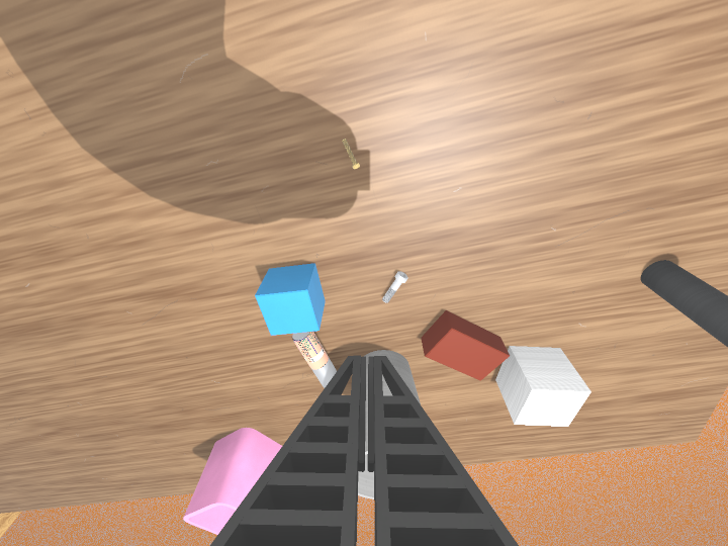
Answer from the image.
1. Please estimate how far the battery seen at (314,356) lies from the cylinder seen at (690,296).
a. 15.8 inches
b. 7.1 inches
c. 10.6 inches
c
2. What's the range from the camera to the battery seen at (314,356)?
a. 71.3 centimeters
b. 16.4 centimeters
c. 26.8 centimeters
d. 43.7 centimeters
c
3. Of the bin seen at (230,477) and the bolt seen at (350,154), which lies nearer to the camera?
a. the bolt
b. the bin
a
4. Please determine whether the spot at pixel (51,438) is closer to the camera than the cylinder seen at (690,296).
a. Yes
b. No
b
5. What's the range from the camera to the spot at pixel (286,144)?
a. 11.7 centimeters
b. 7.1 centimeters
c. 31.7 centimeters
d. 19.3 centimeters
d
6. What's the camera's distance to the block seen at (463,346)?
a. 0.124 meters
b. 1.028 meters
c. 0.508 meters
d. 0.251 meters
d
